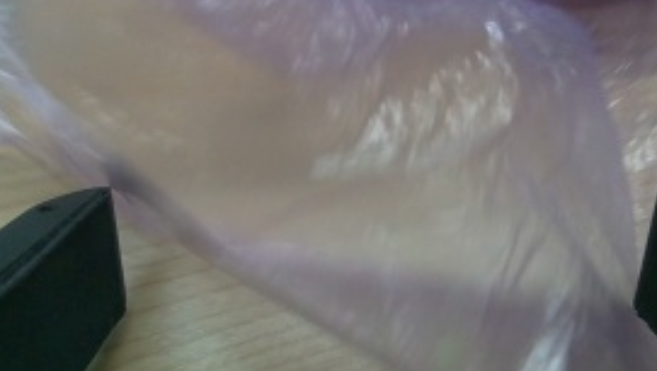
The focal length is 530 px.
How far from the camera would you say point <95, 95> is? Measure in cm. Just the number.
12.2
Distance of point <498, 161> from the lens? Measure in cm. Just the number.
11.8
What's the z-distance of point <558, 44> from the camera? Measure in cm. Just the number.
13.6
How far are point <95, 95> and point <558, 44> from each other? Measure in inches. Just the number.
4.5
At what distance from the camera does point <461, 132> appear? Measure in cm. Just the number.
12.1
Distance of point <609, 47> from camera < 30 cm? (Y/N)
Y
